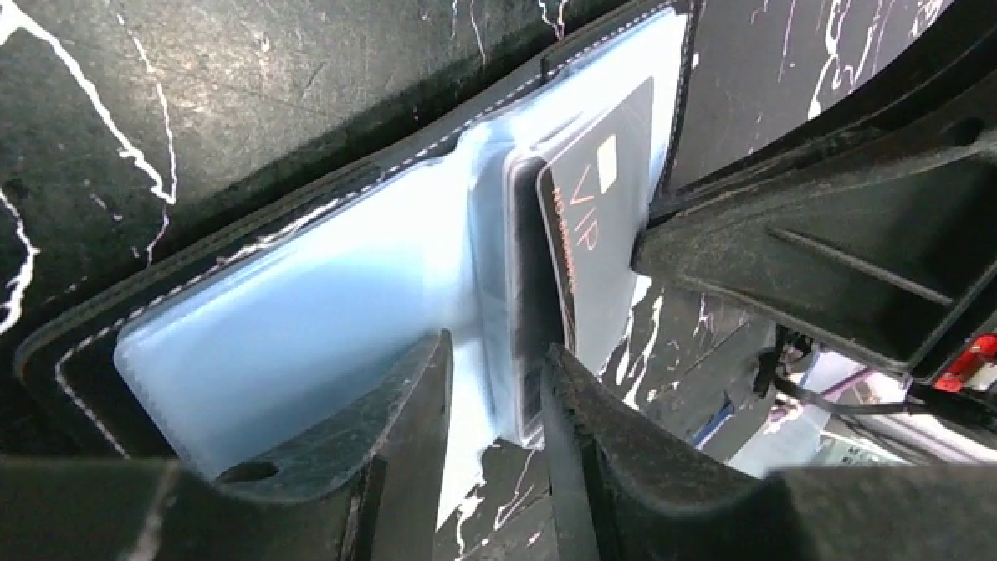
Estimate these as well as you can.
Measured from the fingertips, the card holder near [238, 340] is 0.063 metres away.
Measured from the fingertips, the black VIP credit card near [596, 180] is 0.045 metres away.
